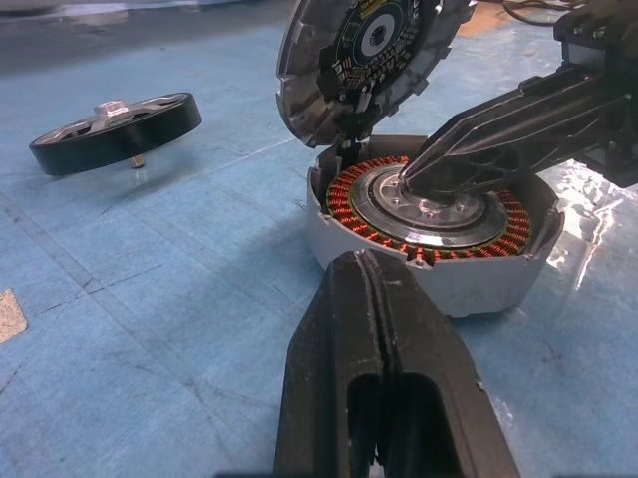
[request] The point at x=457, y=264 nearer to the lens than the point at x=65, y=31?
[reply] yes
[request] Identify whichever of the point at x=141, y=125 and the point at x=212, y=283 lies farther from the camera.
[reply] Between the point at x=141, y=125 and the point at x=212, y=283, the one lying at greater depth is the point at x=141, y=125.
[request] Is the point at x=287, y=246 nearer to the camera than the point at x=433, y=220, or the other way round?
[reply] Between the point at x=433, y=220 and the point at x=287, y=246, the one more in the foreground is the point at x=433, y=220.
[request] Camera-to-point at x=16, y=221 range (centimeters)?
[reply] Along the camera's viewing axis, the point at x=16, y=221 is 18 centimeters out.
[request] For the log: distance between the point at x=433, y=220 and the point at x=212, y=283 (centimeters)?
[reply] The estimated distance from the point at x=212, y=283 to the point at x=433, y=220 is 9 centimeters.
[request] distance between the point at x=65, y=31 and the point at x=287, y=246 (centimeters)?
[reply] In the real scene, the point at x=65, y=31 and the point at x=287, y=246 are separated by 49 centimeters, point to point.
[request] how far between the point at x=141, y=125 and the point at x=16, y=221
[centimeters]
[reply] The estimated distance from the point at x=16, y=221 to the point at x=141, y=125 is 7 centimeters.
